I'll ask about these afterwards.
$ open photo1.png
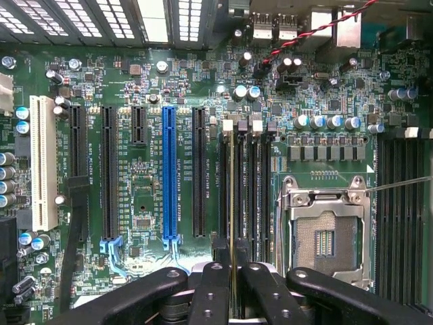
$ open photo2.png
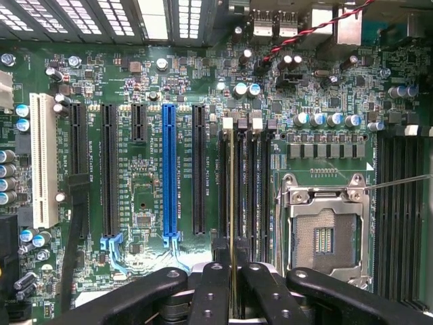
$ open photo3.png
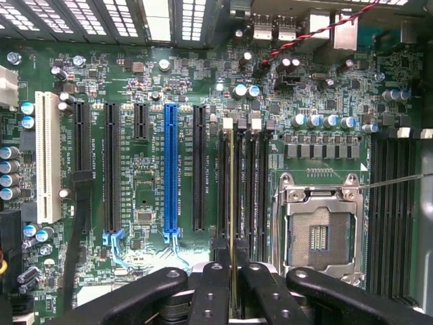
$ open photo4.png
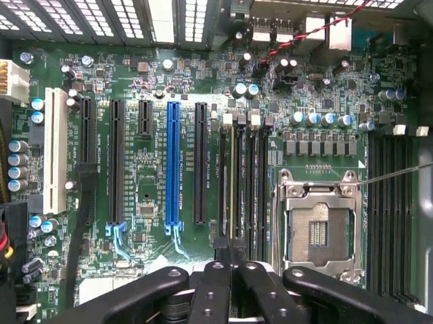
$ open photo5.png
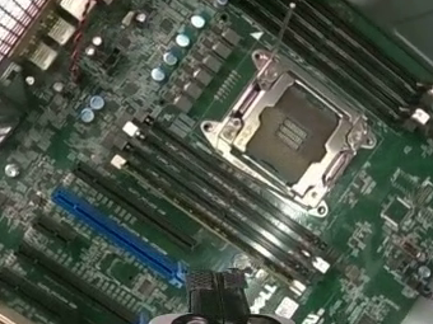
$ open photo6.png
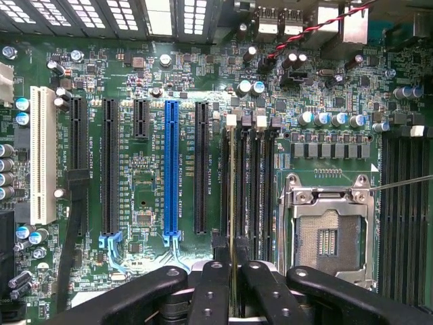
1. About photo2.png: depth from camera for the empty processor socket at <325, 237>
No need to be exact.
The camera is separated from the empty processor socket at <325, 237> by 206 mm.
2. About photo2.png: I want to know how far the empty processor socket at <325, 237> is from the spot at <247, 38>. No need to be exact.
As the crow flies, the empty processor socket at <325, 237> to the spot at <247, 38> is 161 mm.
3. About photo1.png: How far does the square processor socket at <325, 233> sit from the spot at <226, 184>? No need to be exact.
The Euclidean distance from the spot at <226, 184> to the square processor socket at <325, 233> measures 86 mm.
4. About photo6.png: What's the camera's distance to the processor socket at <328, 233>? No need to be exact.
The processor socket at <328, 233> sits 202 mm from the camera.
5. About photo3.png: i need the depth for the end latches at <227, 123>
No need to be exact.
The distance from the camera to the end latches at <227, 123> is 182 mm.
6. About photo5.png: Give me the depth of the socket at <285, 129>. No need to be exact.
From the lens, the socket at <285, 129> is about 332 mm away.
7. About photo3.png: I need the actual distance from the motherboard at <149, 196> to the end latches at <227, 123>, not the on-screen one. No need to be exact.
The real-world distance between the motherboard at <149, 196> and the end latches at <227, 123> is approximately 79 mm.
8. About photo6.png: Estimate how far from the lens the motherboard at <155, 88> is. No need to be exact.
The depth at the motherboard at <155, 88> is 186 mm.
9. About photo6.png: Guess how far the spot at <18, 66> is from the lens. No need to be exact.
The z-distance from the camera to the spot at <18, 66> is 177 mm.
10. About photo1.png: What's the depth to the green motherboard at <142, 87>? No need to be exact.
Along the camera's viewing axis, the green motherboard at <142, 87> is 189 mm out.
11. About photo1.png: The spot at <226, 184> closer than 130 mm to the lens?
No
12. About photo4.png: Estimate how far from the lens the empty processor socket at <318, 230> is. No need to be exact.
The distance from the camera to the empty processor socket at <318, 230> is 216 mm.
